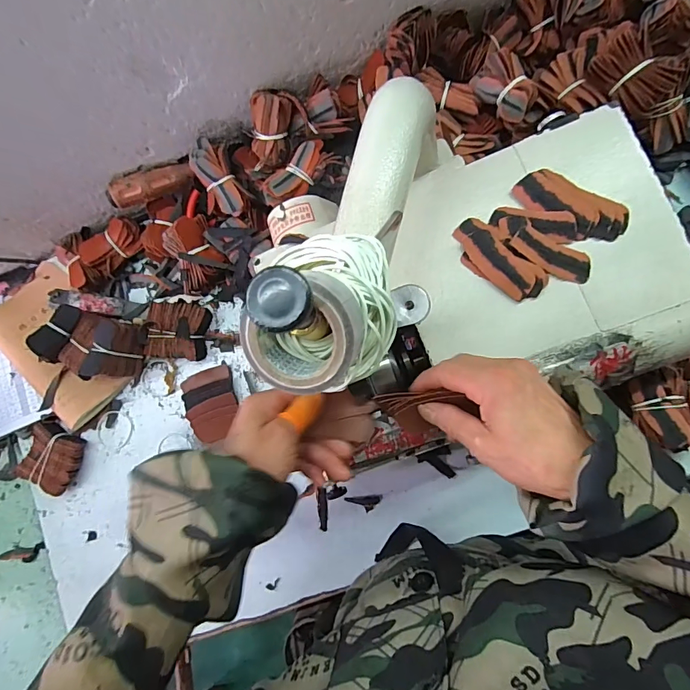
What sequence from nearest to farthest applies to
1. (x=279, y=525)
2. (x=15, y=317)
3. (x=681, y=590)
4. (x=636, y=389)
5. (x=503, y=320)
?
(x=681, y=590)
(x=279, y=525)
(x=503, y=320)
(x=636, y=389)
(x=15, y=317)

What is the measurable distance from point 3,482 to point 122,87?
546mm

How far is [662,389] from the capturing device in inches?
15.18

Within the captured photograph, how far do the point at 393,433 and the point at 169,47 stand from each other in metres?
0.388

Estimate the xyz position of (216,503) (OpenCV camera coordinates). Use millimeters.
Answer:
(-81, 100, 264)

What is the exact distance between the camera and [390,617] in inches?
11.66

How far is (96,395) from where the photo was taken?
54.0 cm

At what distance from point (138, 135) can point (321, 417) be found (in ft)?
1.186

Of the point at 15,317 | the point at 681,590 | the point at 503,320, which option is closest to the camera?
the point at 681,590

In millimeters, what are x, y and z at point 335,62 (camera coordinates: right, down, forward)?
(-11, -301, 444)

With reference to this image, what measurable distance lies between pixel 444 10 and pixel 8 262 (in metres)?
0.619

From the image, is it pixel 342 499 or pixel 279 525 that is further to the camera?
pixel 342 499

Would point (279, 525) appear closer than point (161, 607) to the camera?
No

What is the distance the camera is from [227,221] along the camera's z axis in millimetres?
493

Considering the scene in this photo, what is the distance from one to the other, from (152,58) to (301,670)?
51.3cm

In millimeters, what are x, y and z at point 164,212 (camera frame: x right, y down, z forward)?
(-228, -168, 525)

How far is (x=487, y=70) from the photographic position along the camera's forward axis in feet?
1.379

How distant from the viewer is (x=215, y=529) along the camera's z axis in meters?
0.262

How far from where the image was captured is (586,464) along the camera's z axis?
0.741 feet

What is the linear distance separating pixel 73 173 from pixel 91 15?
0.195 metres

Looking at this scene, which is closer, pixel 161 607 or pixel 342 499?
pixel 161 607

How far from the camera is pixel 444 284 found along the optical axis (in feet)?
1.166

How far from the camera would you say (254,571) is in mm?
504
